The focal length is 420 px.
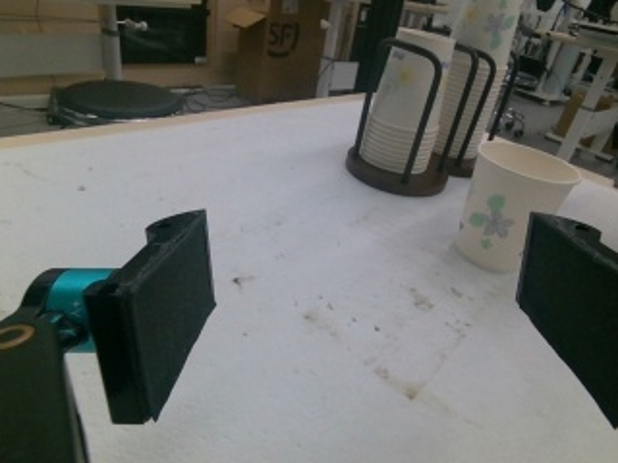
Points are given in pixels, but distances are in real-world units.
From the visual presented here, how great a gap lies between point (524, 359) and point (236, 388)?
0.533 ft

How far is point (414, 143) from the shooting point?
0.374 meters

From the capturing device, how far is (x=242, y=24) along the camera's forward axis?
260.1 centimetres

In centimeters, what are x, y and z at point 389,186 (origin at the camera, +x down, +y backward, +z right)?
(-4.3, -39.4, 7.6)

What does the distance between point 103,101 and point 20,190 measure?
2.979 ft

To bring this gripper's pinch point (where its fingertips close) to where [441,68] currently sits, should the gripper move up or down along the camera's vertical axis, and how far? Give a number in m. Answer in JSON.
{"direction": "up", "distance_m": 0.141}

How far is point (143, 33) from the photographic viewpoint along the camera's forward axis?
8.334 ft

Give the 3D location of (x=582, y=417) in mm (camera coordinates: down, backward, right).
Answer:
(95, -206, 139)

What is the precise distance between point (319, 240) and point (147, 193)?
13.8cm

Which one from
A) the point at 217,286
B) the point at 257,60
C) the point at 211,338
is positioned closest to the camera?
the point at 211,338

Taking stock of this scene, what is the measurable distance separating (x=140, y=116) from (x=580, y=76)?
13.528ft

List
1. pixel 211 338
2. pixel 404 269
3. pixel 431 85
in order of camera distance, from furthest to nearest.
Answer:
1. pixel 431 85
2. pixel 404 269
3. pixel 211 338

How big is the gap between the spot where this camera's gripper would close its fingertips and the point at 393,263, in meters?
0.191

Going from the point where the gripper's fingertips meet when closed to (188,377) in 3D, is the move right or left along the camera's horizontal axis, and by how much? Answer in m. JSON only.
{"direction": "left", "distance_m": 0.070}

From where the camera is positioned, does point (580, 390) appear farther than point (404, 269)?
No

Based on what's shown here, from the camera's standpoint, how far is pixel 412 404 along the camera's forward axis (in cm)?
19.9

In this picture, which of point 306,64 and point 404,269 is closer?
point 404,269

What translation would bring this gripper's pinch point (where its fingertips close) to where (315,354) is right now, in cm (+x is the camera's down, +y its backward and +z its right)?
(5.6, -10.5, -1.1)

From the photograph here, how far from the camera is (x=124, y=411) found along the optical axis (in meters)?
0.076

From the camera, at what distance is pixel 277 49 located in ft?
8.488

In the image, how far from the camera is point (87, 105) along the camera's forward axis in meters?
1.059

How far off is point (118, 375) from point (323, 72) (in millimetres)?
2676

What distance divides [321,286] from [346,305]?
2.2cm

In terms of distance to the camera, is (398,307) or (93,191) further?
(93,191)

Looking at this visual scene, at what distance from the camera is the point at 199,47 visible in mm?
2834

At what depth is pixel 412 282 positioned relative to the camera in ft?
0.926

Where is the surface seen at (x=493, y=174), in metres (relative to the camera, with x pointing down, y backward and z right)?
(-0.039, -0.279, 0.126)
